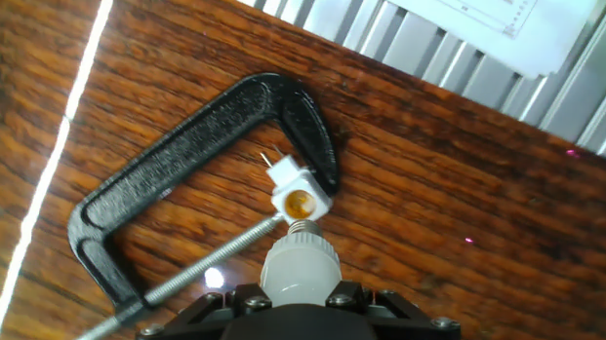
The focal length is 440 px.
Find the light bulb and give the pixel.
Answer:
[300, 266]

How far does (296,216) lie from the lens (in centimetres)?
40.1

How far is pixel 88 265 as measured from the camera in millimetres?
465

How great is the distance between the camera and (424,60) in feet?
1.33

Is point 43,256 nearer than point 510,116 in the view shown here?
No

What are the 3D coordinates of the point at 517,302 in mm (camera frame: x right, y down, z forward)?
(217, 134, 445)

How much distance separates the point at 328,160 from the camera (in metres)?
0.41

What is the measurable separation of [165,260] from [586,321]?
0.44 m

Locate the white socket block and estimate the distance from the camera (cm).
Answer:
[297, 197], 40.1 cm

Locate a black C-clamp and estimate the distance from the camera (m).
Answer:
[187, 156], 0.431 m

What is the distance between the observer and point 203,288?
0.47 meters

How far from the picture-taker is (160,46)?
42.1 centimetres

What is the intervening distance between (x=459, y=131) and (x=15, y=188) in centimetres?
45.6

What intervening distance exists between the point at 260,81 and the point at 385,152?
0.451 ft

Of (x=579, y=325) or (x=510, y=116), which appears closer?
(x=510, y=116)

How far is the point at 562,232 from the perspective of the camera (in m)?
0.43

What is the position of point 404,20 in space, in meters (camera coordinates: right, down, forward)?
(0.092, -0.135, 0.398)

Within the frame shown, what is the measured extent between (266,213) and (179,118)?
0.13 metres

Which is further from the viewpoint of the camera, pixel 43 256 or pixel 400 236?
pixel 43 256

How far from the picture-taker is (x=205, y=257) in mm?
447
